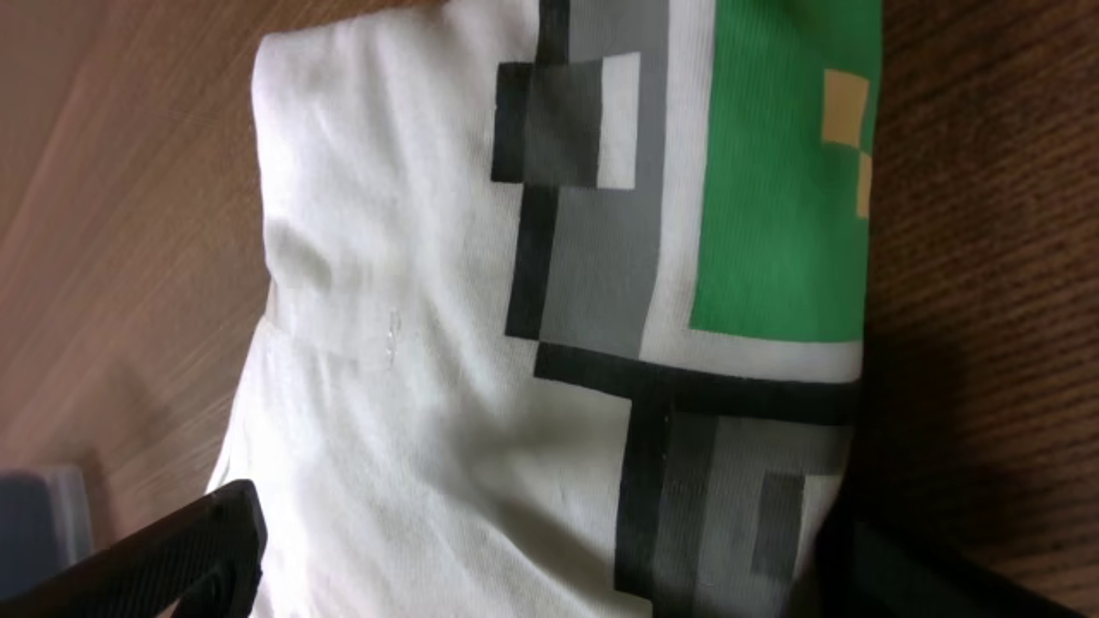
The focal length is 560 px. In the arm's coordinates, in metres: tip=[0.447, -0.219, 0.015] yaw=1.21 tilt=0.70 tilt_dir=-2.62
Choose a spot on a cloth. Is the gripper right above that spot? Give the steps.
Cloth: pixel (540, 431)
Where the gripper would land: (622, 467)
Gap right in the picture ≈ -0.009 m
Gap up in the picture ≈ 0.010 m
Picture right, in the arm's axes = (cos(yaw), sin(yaw)) = (cos(1.21), sin(1.21)) = (0.353, 0.936)
Picture up, in the arm's axes = (-sin(yaw), cos(yaw)) = (-0.936, 0.353)
Move = gap right · picture right + gap up · picture up = -0.009 · (0.353, 0.936) + 0.010 · (-0.936, 0.353) = (-0.013, -0.005) m
Goal = tip + move = (0.447, -0.219) + (-0.013, -0.005) = (0.434, -0.224) m
Distance to move = √((-0.013)² + (-0.005)²) = 0.014 m
Lined up (within 0.02 m)? 0.014 < 0.02, so yes
